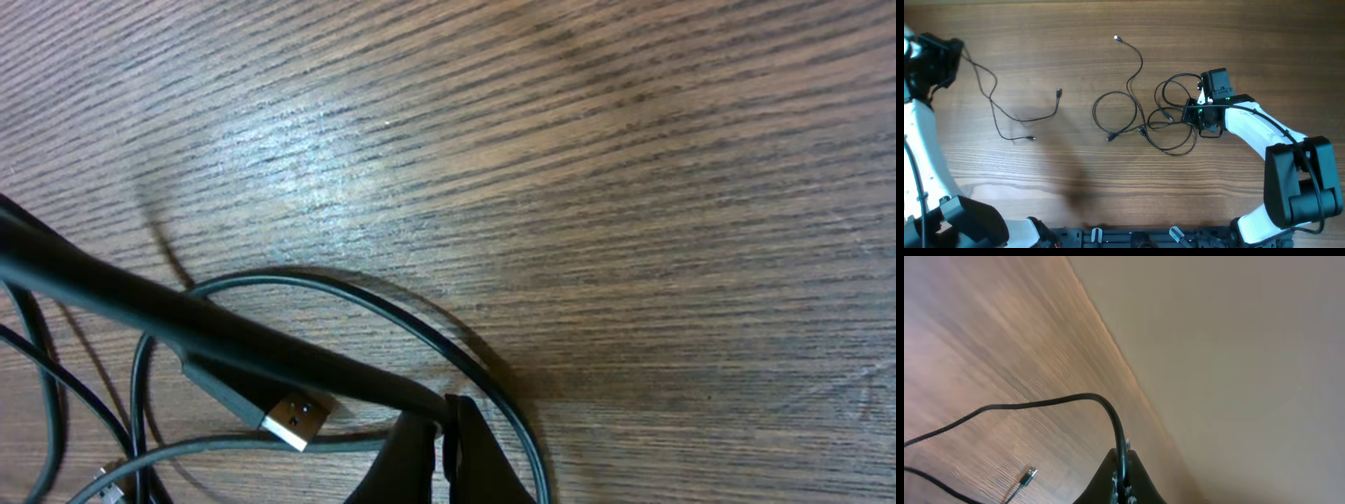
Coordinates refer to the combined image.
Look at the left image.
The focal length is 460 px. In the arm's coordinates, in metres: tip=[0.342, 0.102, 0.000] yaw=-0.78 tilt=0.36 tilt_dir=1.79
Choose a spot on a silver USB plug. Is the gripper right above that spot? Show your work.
Silver USB plug: at (299, 419)
Spot straight below the gripper: (459, 387)
Error right in the picture ≈ -0.038 m
Error up in the picture ≈ -0.011 m
Picture right, in the arm's axes = (cos(yaw), sin(yaw)) = (cos(-0.78), sin(-0.78)) = (0.711, -0.703)
Picture up, in the arm's axes = (-sin(yaw), cos(yaw)) = (0.703, 0.711)
Move = error right · picture right + error up · picture up = -0.038 · (0.711, -0.703) + (-0.011) · (0.703, 0.711) = (-0.035, 0.019) m
Target = tip + move = (0.342, 0.102) + (-0.035, 0.019) = (0.307, 0.121) m
Length of the move = √((-0.035)² + 0.019²) = 0.040 m
Lined up (within 0.02 m)? 0.040 ≥ 0.02, so no
